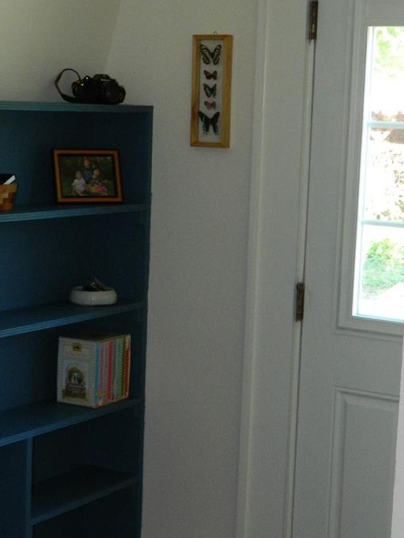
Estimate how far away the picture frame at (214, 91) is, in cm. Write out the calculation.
Opposite edges: (212, 34), (209, 148)
Real span ≈ 33.4 cm
Span in pixels = sqrt((212 - 209)^2 + (148 - 34)^2) = 114 px
Focal length ≈ 1230 px
Distance = focal length * real span / span in pixels = 1230 * 33.4 / 114 = 360.4 cm
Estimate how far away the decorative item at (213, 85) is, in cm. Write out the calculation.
Opposite edges: (213, 34), (209, 148)
Real span ≈ 33.4 cm
Span in pixels = sqrt((213 - 209)^2 + (148 - 34)^2) = 114 px
Distance = focal length * real span / span in pixels = 1230 * 33.4 / 114 = 360.4 cm
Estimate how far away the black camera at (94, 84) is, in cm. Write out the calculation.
Opposite edges: (53, 83), (126, 94)
Real span ≈ 21.5 cm
Span in pixels = sqrt((126 - 53)^2 + (94 - 83)^2) = 74 px
Distance = focal length * real span / span in pixels = 1230 * 21.5 / 74 = 357.4 cm
